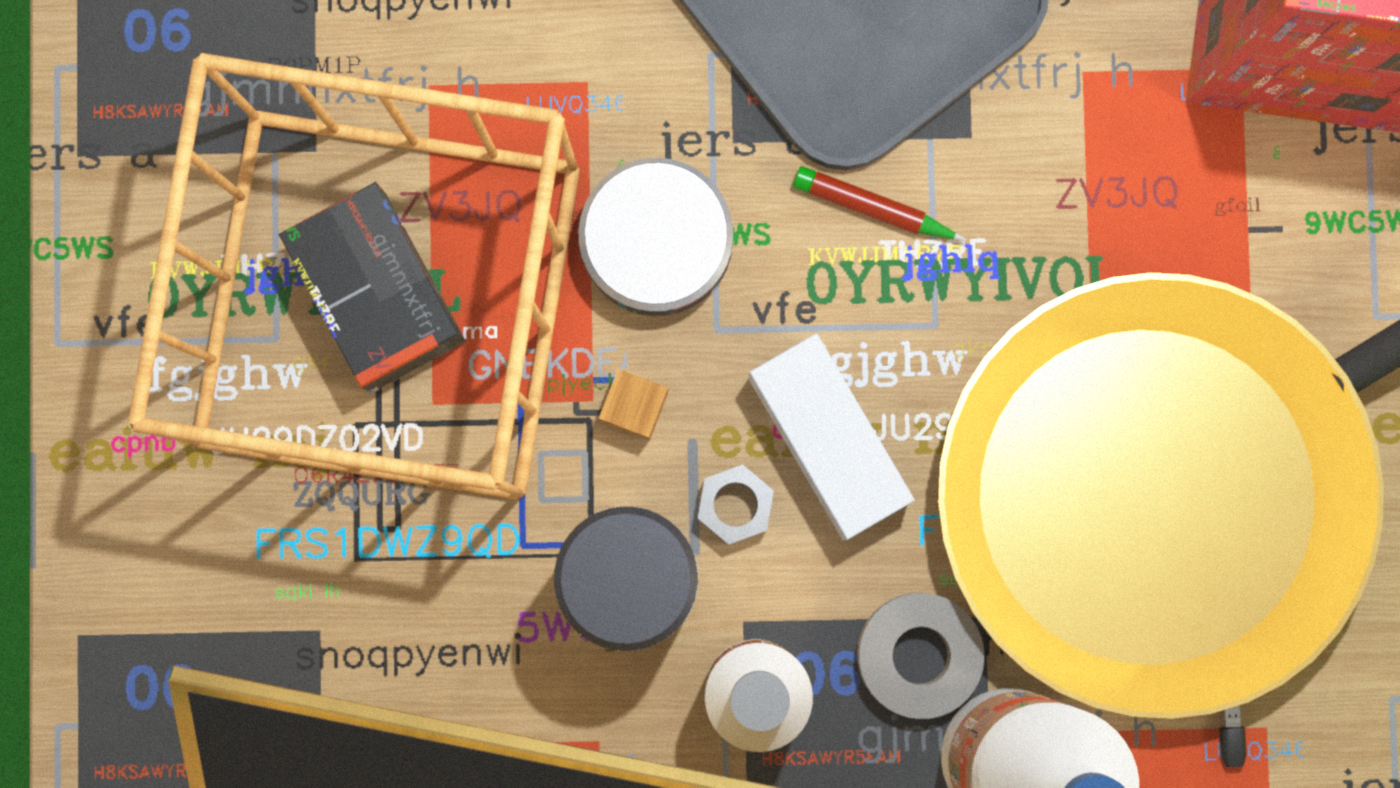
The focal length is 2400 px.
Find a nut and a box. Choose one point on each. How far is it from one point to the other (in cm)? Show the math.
Nut: pixel (742, 479), depth ≈ 131.7 cm
Box: pixel (372, 288), depth ≈ 130.1 cm
Gap across the image ≈ 22.6 cm
Depth gap = 131.7 − 130.1 = 1.6 cm
Straight-line distance = √(gap across the image² + depth gap²) = √(22.6² + 1.6²) = 22.7 cm
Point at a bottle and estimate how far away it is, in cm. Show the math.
Position in the image: (758, 695)
Edges: (759, 640), (759, 751)
Size in pixels = 751 − 640 = 111 px
True size ≈ 5.7 cm
Distance = focal length × true size / size in pixels = 2400 × 5.7 / 111 = 123.2 cm
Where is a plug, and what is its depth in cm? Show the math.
Position in the image: (1232, 739)
Edges: (1231, 707), (1234, 766)
Size in pixels = √((1234 − 1231)² + (766 − 707)²) = 59 px
True size ≈ 3.2 cm
Distance = focal length × true size / size in pixels = 2400 × 3.2 / 59 = 130.2 cm
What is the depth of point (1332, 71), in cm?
123.3
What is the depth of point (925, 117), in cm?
133.8
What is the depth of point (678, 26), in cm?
135.7
